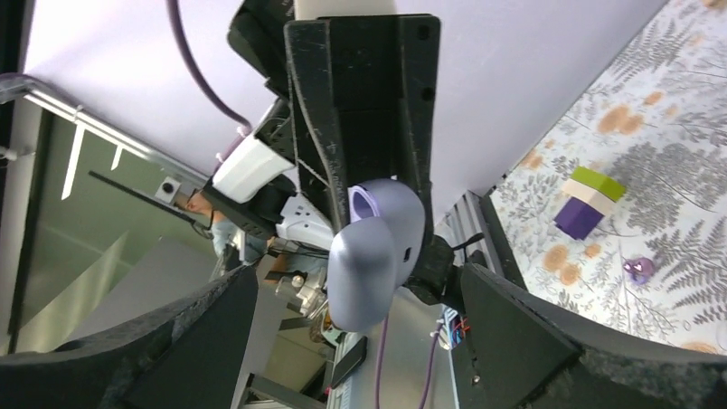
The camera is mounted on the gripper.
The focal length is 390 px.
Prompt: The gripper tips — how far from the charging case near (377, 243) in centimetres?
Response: ~1.3 cm.

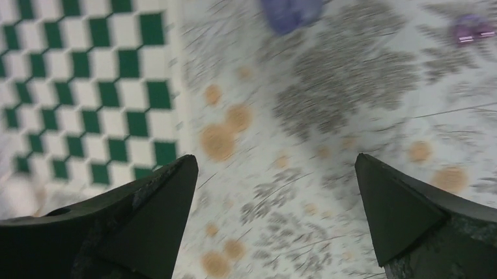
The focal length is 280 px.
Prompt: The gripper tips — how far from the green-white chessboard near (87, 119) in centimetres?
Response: ~33.5 cm.

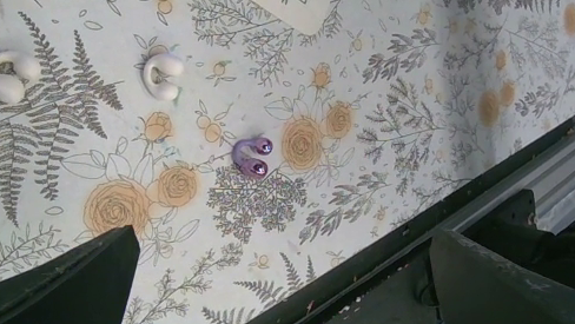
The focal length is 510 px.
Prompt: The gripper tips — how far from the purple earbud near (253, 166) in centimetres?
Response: ~19.8 cm.

